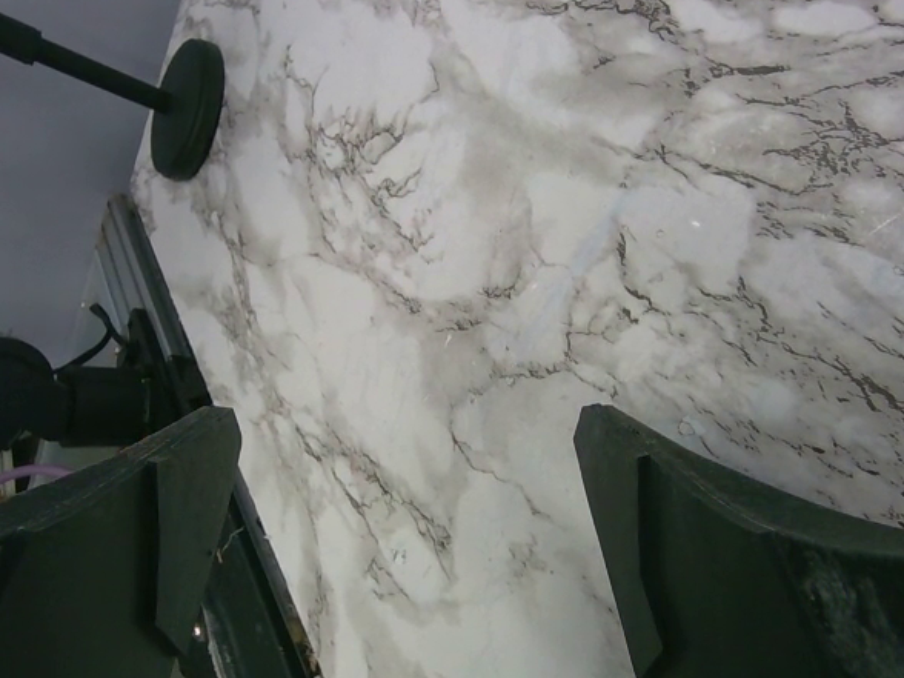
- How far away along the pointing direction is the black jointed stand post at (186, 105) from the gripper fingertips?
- about 348 mm
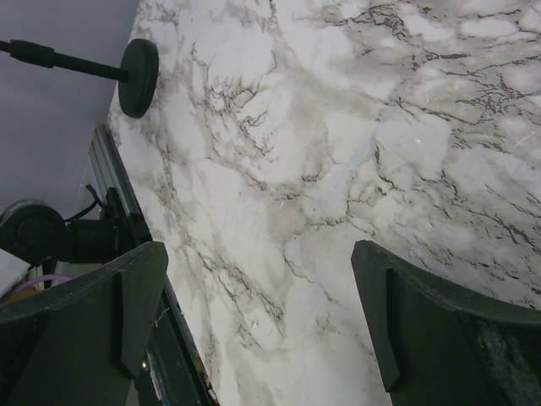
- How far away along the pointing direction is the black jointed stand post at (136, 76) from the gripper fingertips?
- about 351 mm
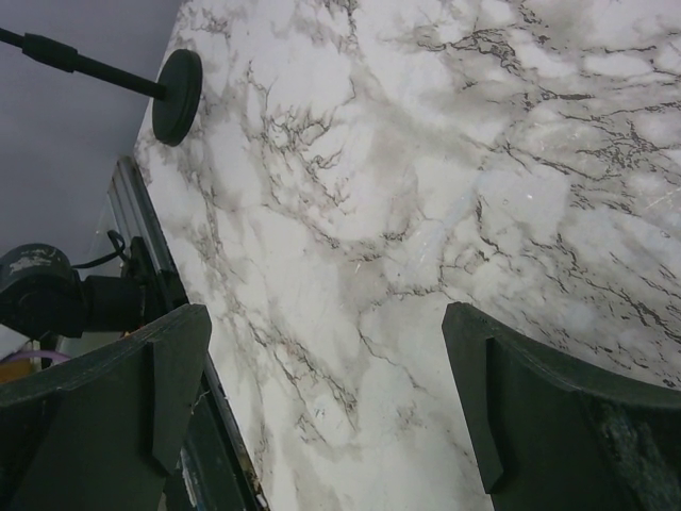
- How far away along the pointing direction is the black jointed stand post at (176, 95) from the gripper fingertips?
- about 352 mm
